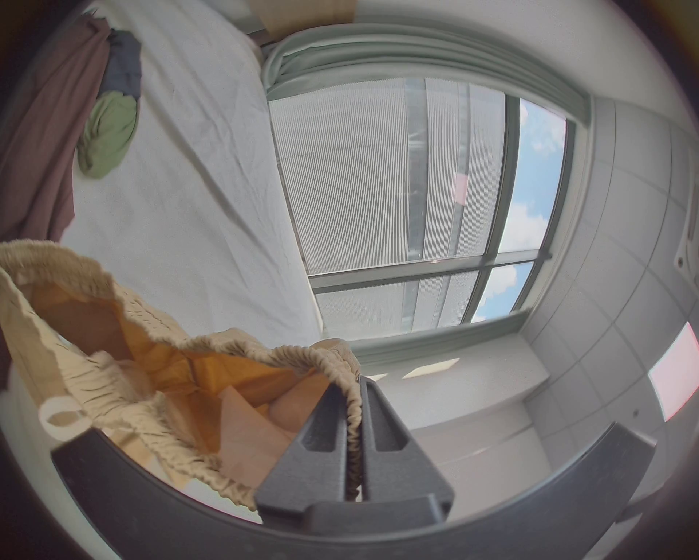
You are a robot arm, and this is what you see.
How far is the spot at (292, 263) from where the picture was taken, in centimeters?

The spot at (292, 263) sits about 104.3 cm away.

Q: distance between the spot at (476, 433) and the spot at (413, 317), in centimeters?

I get 150.6 cm.

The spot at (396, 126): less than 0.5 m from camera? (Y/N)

N

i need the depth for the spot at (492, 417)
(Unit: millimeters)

Around 1491 mm.

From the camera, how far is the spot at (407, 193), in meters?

1.195 m from the camera.

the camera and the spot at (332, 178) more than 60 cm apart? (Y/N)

Y

